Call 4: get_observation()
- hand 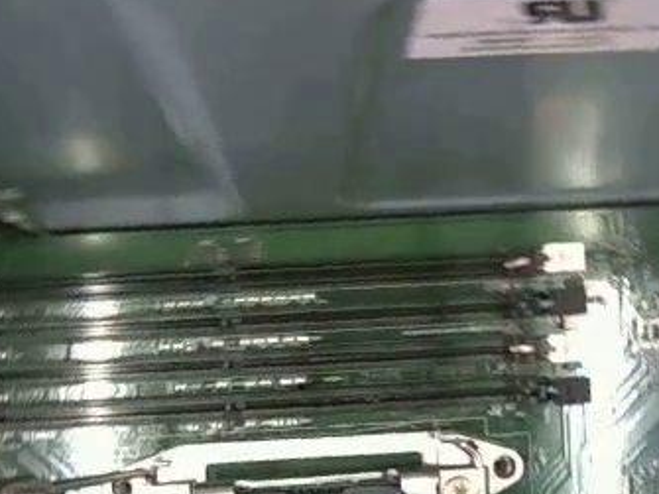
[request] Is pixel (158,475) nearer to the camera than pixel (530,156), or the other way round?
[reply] pixel (530,156)
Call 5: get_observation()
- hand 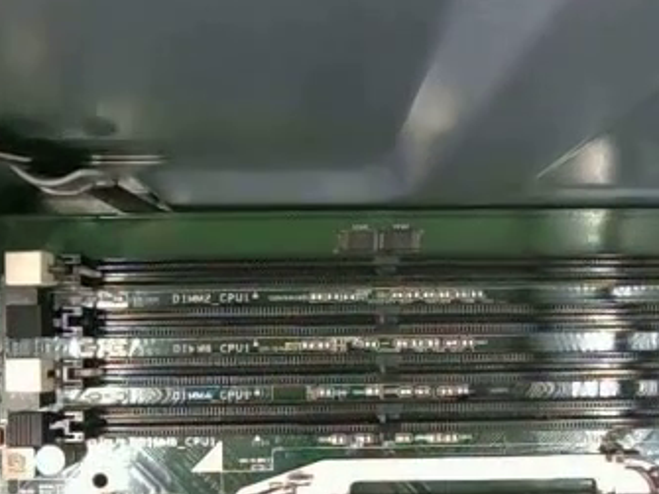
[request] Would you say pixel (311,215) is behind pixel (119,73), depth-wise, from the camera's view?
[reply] yes
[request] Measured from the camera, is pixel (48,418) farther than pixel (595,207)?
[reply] no
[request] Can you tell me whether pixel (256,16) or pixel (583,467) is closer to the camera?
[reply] pixel (256,16)
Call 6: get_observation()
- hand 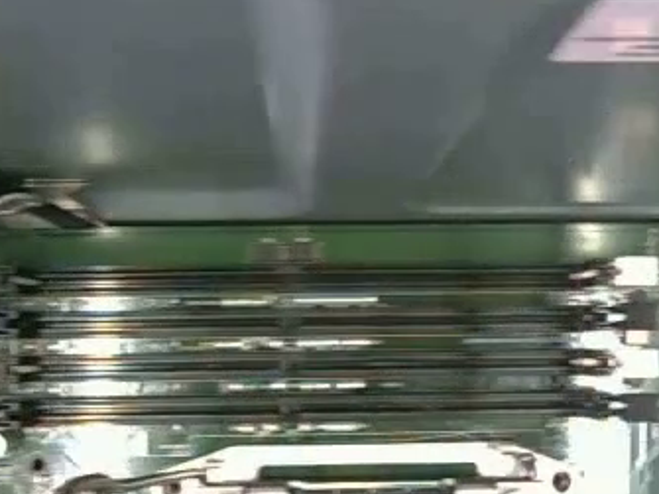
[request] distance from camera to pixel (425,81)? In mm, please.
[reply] 101 millimeters
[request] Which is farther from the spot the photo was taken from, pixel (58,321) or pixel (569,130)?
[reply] pixel (58,321)
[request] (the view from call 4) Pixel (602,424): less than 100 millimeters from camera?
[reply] no
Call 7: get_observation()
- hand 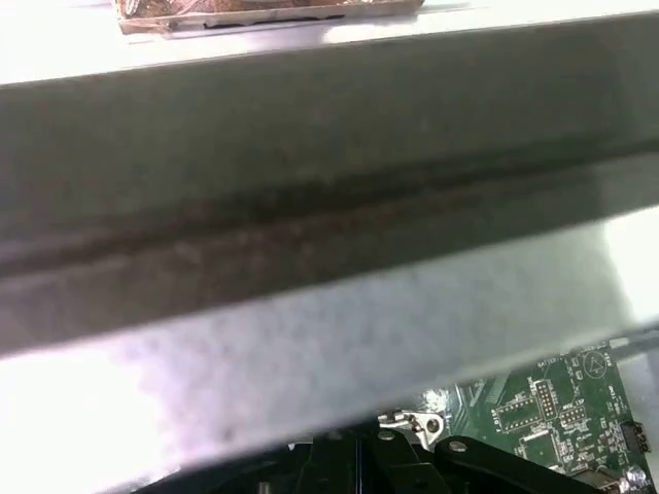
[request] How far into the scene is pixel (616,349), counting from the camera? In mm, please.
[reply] 212 millimeters
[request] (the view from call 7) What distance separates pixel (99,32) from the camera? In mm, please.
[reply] 198 millimeters
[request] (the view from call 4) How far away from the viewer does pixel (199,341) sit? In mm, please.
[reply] 192 millimeters
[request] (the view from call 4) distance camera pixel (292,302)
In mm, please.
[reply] 193 millimeters
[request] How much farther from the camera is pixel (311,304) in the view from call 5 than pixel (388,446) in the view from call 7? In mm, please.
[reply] 62 millimeters
